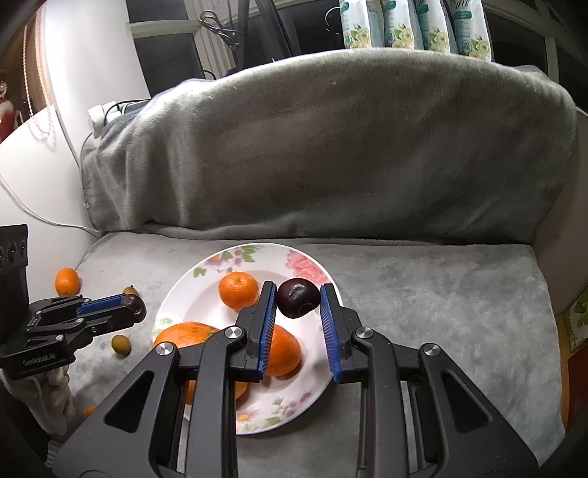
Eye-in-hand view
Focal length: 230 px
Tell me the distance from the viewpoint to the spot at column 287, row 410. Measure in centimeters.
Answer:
11.1 cm
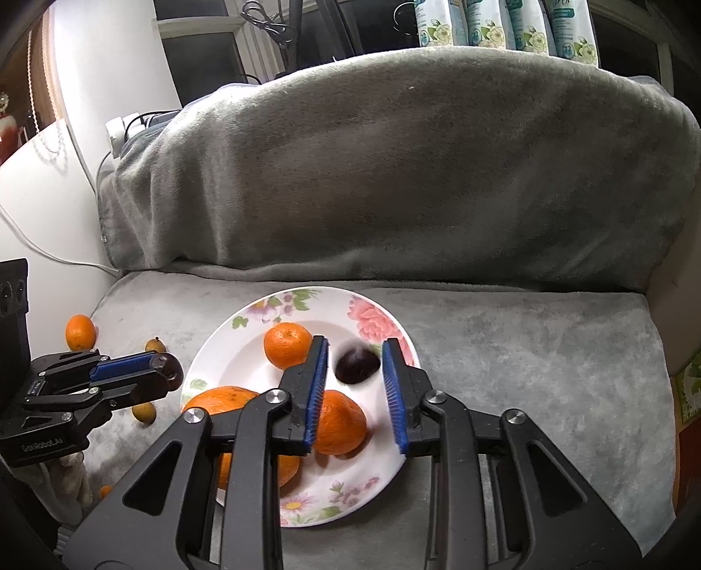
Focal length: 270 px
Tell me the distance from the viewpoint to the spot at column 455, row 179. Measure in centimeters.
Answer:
17.0 cm
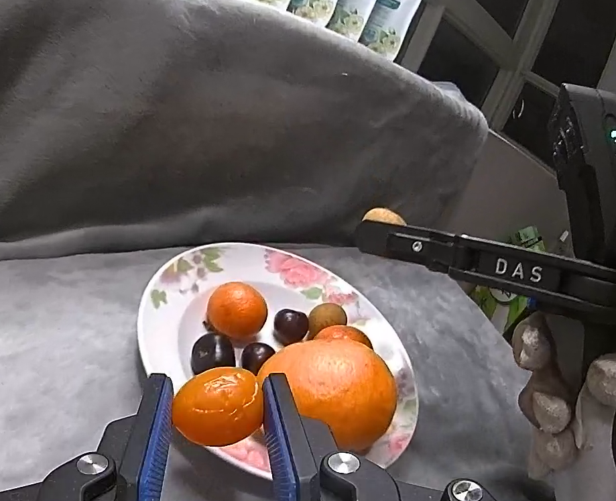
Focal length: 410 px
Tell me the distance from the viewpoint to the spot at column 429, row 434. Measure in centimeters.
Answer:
26.2 cm
